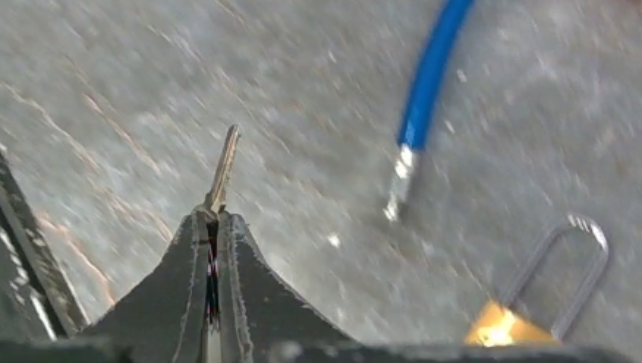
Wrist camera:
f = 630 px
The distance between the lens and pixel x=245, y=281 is 0.100 meters.
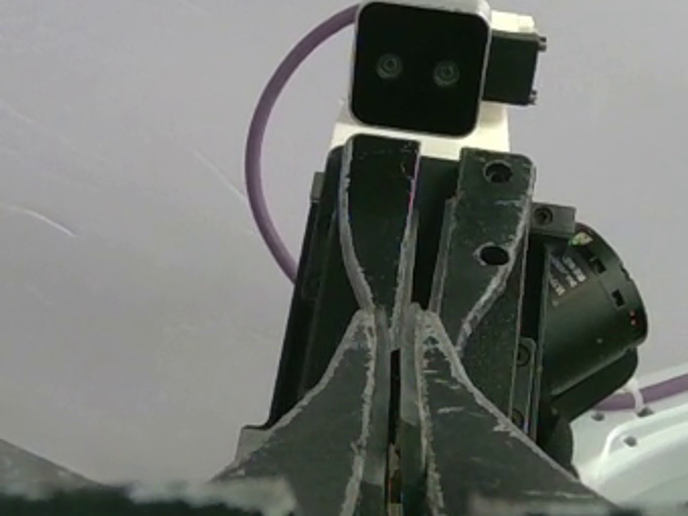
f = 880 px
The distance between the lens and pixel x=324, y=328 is 0.236 meters.
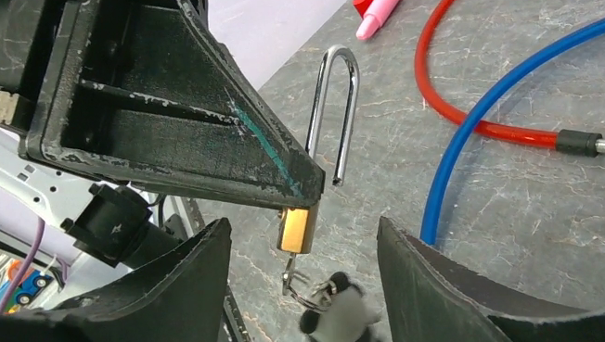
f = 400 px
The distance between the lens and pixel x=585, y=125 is 0.302 meters.
